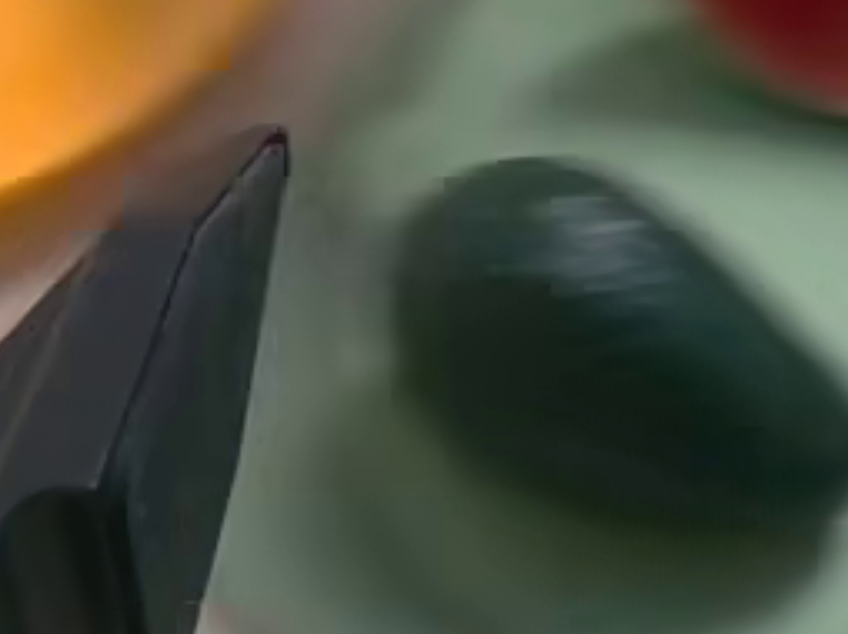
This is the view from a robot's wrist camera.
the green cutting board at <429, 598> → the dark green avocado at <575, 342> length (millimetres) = 60
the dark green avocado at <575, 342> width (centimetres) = 4.7
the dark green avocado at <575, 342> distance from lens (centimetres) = 20.3
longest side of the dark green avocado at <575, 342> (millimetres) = 84
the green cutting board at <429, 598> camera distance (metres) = 0.227
